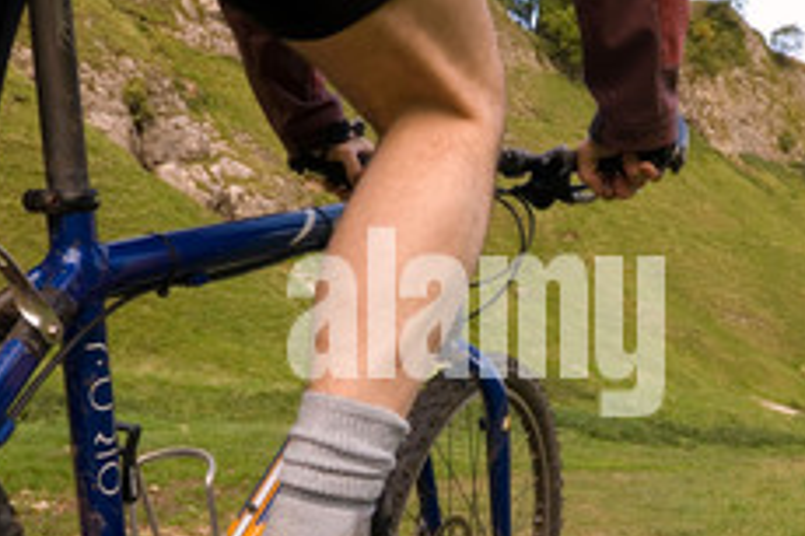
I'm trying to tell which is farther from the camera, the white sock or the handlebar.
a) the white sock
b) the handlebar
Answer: b
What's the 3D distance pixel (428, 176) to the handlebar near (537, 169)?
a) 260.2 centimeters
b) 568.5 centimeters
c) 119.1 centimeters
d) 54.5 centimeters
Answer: d
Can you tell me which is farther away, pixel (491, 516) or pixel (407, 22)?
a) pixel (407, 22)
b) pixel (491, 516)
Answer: b
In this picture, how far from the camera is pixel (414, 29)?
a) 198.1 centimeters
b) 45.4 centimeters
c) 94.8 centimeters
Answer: c
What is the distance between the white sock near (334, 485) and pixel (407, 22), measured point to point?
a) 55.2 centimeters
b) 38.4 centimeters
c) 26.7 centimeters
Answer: b
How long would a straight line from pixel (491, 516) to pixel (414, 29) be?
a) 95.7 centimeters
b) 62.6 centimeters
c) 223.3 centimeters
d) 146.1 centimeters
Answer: a
